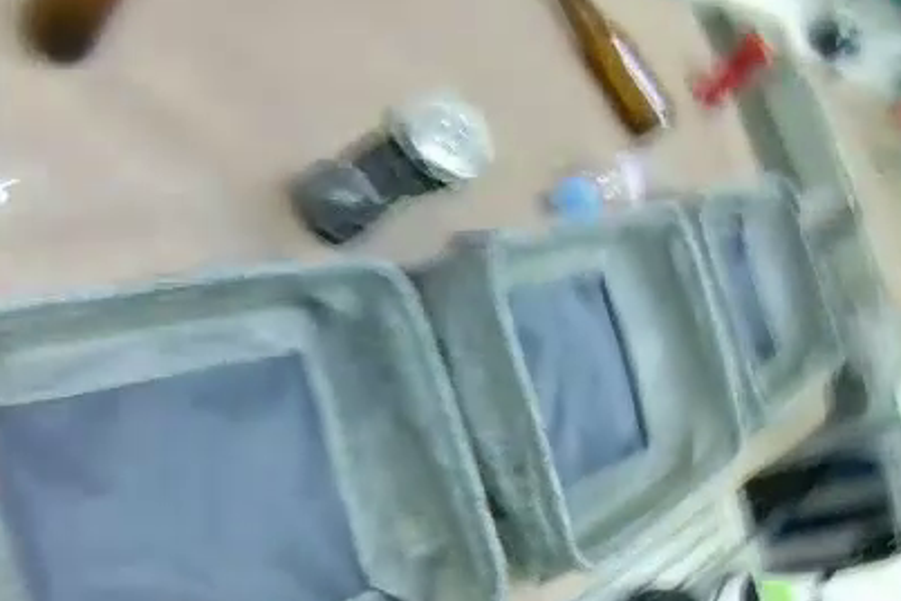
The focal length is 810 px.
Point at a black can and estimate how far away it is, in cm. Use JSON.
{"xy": [393, 167], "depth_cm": 45.8}
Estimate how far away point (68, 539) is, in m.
0.398
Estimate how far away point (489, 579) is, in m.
0.455
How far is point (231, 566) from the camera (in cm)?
45.2
